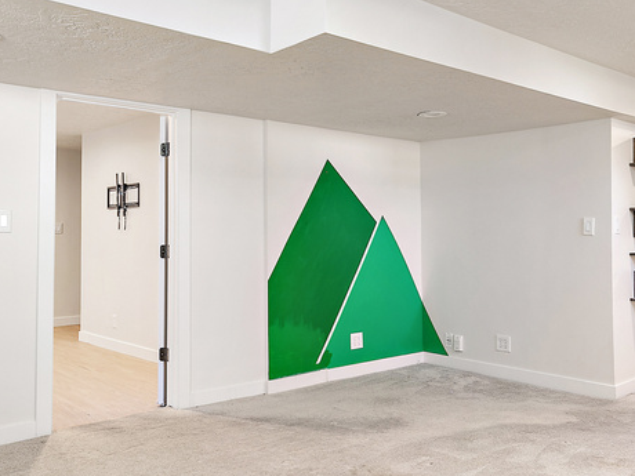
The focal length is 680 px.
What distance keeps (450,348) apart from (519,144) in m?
1.88

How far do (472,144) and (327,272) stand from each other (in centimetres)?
170

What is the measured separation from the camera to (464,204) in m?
5.90

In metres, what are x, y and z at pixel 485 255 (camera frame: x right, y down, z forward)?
(1.43, 0.16, 5.74)

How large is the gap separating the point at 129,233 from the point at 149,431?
2970mm

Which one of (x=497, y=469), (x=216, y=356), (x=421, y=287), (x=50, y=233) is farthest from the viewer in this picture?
(x=421, y=287)

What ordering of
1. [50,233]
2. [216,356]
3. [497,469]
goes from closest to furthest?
[497,469]
[50,233]
[216,356]

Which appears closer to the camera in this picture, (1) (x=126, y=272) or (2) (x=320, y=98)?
(2) (x=320, y=98)

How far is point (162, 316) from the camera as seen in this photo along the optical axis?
4645 mm

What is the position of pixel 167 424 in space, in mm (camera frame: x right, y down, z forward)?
(-938, 1175, 4192)

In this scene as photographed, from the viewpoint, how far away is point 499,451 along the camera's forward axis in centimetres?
362

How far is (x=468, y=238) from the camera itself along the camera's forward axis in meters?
5.87

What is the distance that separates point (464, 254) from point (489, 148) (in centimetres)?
93

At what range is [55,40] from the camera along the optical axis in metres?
3.11

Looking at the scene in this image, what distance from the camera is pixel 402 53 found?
130 inches

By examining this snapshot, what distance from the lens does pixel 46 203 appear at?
13.2ft

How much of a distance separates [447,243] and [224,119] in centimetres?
234

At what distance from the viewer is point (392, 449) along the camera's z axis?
3.69 meters

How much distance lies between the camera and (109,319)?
6.97 metres

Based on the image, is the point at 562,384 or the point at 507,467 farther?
the point at 562,384

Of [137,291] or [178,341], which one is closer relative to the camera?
[178,341]

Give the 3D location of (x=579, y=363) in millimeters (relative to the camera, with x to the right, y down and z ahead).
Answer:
(1990, 961, 5073)

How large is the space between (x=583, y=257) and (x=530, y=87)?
1.64 m
